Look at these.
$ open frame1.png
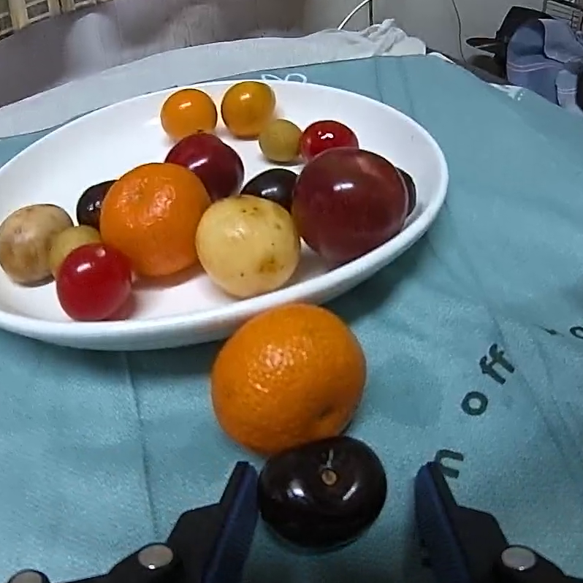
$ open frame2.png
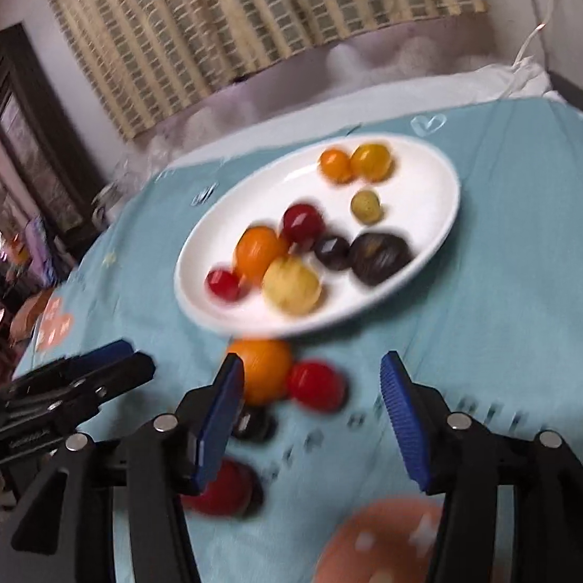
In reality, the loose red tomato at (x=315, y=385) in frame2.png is 0.034 metres wide.
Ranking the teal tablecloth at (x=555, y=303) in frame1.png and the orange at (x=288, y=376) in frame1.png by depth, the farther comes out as the teal tablecloth.
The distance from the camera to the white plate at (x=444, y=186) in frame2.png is 0.230 metres.
